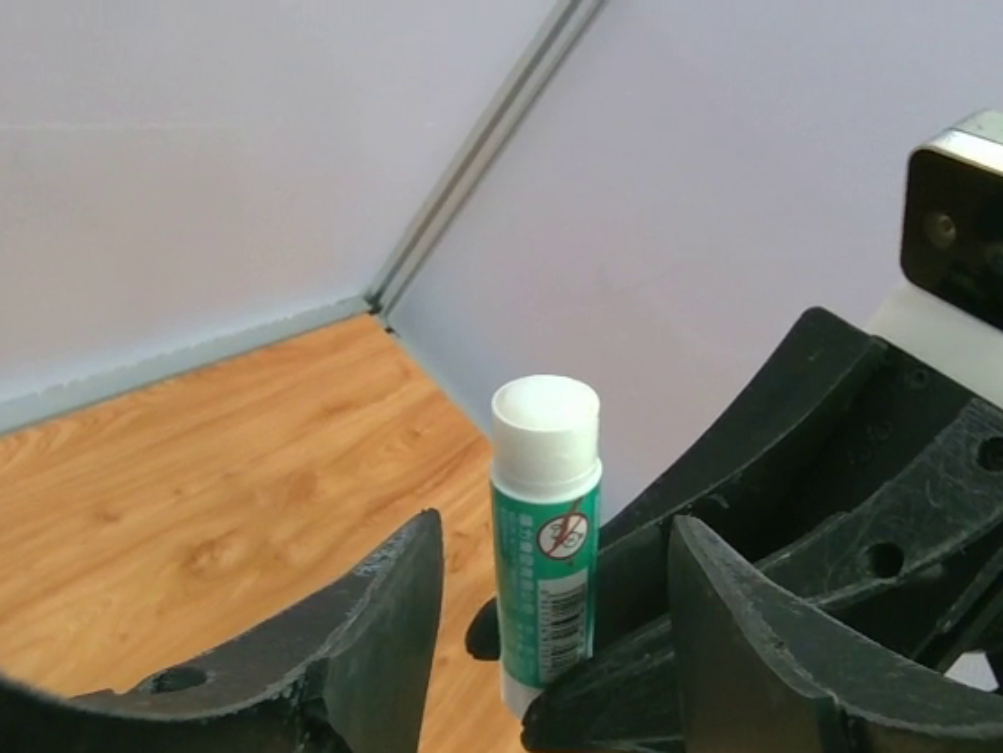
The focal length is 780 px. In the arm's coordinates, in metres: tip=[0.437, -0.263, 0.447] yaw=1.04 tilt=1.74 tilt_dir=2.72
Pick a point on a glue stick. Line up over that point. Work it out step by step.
Glue stick: pixel (546, 467)
Going straight down, the gripper lands at: (488, 600)
Gap right in the image ≈ -0.015 m (measured in the arm's xy plane; from this camera angle, the point appears right of the landing spot)
Gap up in the image ≈ -0.010 m (measured in the arm's xy plane; from this camera angle, the point appears above the landing spot)
Image right, in the arm's axes = (cos(yaw), sin(yaw)) = (cos(1.04), sin(1.04)) = (0.506, 0.862)
Image up, in the arm's axes = (-sin(yaw), cos(yaw)) = (-0.862, 0.506)
Move = gap right · image right + gap up · image up = -0.015 · (0.506, 0.862) + (-0.010) · (-0.862, 0.506) = (0.001, -0.018) m
New position = tip + move = (0.437, -0.263) + (0.001, -0.018) = (0.438, -0.281) m
Length of the move = √(0.001² + (-0.018)²) = 0.018 m
Lined up to begin with (within 0.02 m)? 0.018 < 0.02, so yes
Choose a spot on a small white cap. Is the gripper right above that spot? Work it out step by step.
Small white cap: pixel (546, 406)
Going straight down, the gripper lands at: (488, 600)
Gap right in the image ≈ -0.019 m (measured in the arm's xy plane; from this camera angle, the point appears right of the landing spot)
Gap up in the image ≈ -0.003 m
Image right, in the arm's axes = (cos(yaw), sin(yaw)) = (cos(1.04), sin(1.04)) = (0.506, 0.862)
Image up, in the arm's axes = (-sin(yaw), cos(yaw)) = (-0.862, 0.506)
Move = gap right · image right + gap up · image up = -0.019 · (0.506, 0.862) + (-0.003) · (-0.862, 0.506) = (-0.007, -0.018) m
New position = tip + move = (0.437, -0.263) + (-0.007, -0.018) = (0.430, -0.281) m
Length of the move = √((-0.007)² + (-0.018)²) = 0.019 m
Lined up (within 0.02 m)? 0.019 < 0.02, so yes
